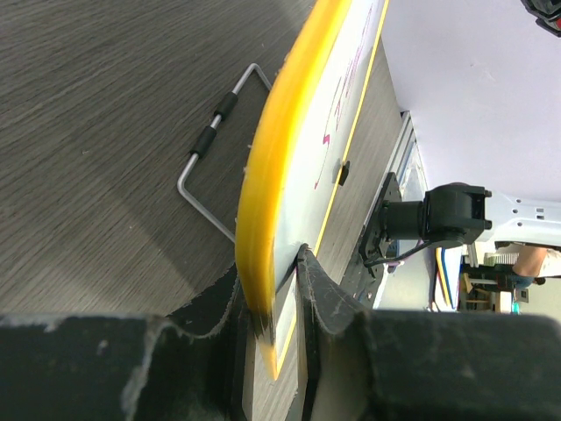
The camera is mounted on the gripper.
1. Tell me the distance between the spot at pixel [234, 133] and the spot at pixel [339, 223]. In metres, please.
approximately 0.216 metres
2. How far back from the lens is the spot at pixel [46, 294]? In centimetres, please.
approximately 17.1 centimetres
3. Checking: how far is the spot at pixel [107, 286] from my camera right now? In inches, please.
approximately 7.7 inches
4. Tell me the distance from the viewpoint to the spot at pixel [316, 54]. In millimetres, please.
approximately 80 millimetres
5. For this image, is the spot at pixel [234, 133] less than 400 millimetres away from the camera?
yep
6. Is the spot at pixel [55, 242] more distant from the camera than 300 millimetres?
nope
